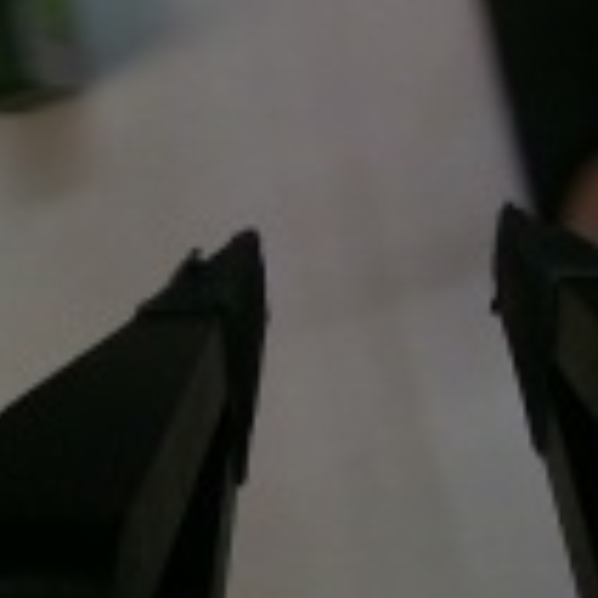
how far is the spot at (x=589, y=397) from the spot at (x=482, y=296) in real life -> Approximately 12.2 cm.
What is the direct line distance between the spot at (x=245, y=583) and the spot at (x=550, y=313)? -> Roughly 14.6 cm in a straight line.
How far does the spot at (x=589, y=397) lie from the point of view of this shot? -> Somewhere near 10.7 cm.
What's the camera's distance to the spot at (x=307, y=465)? -> 23.8 cm.
Guess how far the spot at (x=194, y=425) is from the lens. -> Approximately 10.1 cm.
Give me the depth of the spot at (x=160, y=538). -> Estimated at 8.8 cm.
Length of the straight line joining the spot at (x=307, y=465) and the spot at (x=160, y=538)? -> I get 15.2 cm.
